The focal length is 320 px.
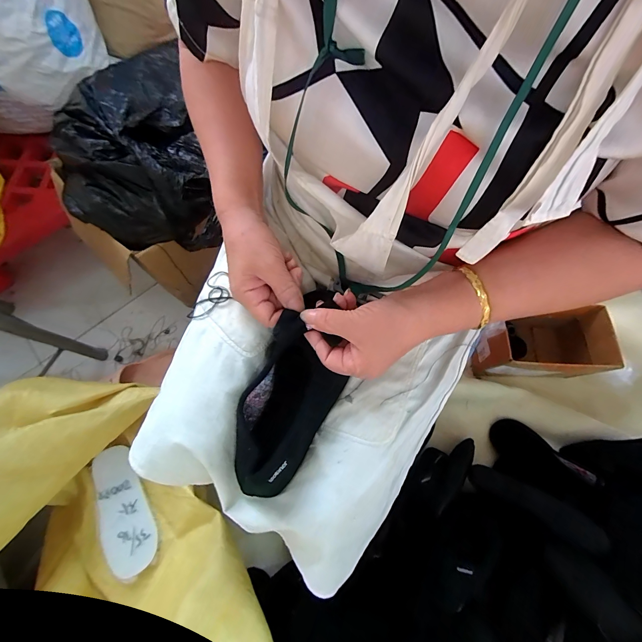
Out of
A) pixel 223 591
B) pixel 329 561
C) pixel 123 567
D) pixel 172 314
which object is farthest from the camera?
pixel 172 314

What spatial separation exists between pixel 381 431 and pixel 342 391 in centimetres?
5.8

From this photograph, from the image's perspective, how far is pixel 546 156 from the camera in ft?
0.523

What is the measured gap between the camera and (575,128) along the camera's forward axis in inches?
5.77

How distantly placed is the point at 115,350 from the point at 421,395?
0.796 metres

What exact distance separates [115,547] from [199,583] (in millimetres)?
166

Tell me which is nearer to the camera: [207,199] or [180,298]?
[207,199]

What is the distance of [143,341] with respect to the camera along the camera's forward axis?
2.692ft

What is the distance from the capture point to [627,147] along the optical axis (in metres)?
0.156

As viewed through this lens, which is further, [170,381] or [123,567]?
[123,567]

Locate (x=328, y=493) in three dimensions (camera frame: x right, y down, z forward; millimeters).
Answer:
(7, 172, 314)

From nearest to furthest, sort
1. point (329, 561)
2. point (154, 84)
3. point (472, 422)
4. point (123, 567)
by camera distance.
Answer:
point (329, 561), point (123, 567), point (154, 84), point (472, 422)

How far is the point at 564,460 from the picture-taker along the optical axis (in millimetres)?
653

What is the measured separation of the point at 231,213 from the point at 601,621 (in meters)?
0.767

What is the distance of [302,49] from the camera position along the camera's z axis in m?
0.201

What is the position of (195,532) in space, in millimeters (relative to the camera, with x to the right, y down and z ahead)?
(-197, 332, 495)

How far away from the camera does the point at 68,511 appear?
0.581m

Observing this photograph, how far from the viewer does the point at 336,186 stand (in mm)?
282

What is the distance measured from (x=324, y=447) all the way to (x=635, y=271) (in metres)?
0.307

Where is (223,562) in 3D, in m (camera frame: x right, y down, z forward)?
(-0.141, 0.350, 0.456)

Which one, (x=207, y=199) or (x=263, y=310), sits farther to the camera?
(x=207, y=199)

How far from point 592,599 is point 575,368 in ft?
1.234

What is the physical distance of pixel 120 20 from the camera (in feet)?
2.502
